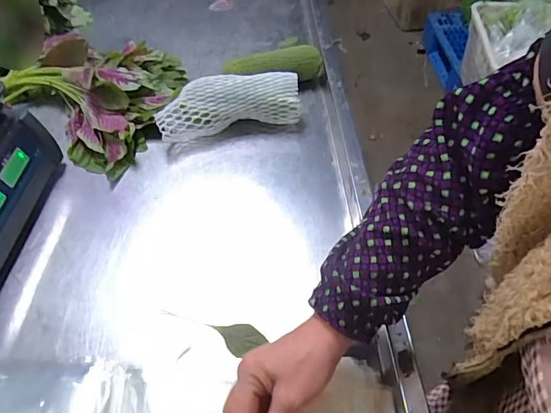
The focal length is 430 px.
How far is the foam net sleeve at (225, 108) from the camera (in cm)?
67.3
